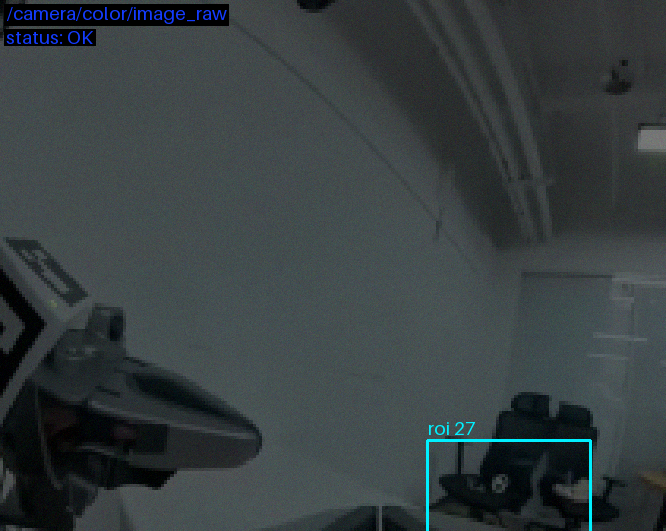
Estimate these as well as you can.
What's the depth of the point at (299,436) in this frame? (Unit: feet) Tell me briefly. About 3.4 feet from the camera.
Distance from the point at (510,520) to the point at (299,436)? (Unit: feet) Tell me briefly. Just about 7.1 feet.
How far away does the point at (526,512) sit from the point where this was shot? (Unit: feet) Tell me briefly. Estimated at 4.9 feet.
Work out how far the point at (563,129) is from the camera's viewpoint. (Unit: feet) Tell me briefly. Depth: 7.2 feet.
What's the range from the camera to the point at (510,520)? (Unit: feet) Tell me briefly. About 5.0 feet.
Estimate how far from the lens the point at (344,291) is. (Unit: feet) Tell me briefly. 4.2 feet.
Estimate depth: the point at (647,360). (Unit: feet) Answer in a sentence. That's 4.8 feet.
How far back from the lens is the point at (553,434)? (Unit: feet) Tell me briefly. Estimated at 4.6 feet.
